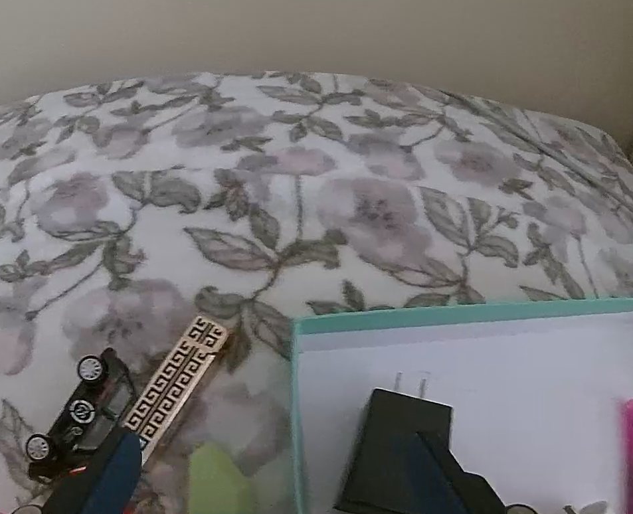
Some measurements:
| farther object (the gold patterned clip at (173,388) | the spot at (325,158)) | the spot at (325,158) |
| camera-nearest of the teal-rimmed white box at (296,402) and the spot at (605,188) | the teal-rimmed white box at (296,402) |
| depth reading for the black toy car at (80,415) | 143 millimeters |
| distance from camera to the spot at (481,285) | 239 millimeters |
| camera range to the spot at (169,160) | 286 millimeters |
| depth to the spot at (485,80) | 419 millimeters |
